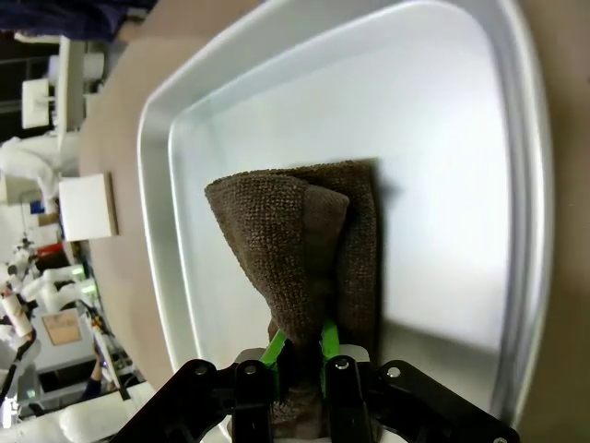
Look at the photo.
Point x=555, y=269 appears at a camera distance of 0.085 m.
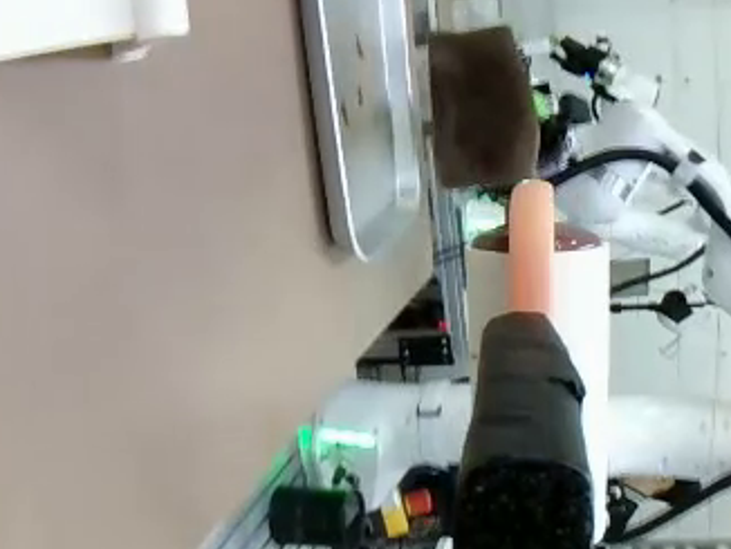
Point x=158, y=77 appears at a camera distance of 0.520 m.
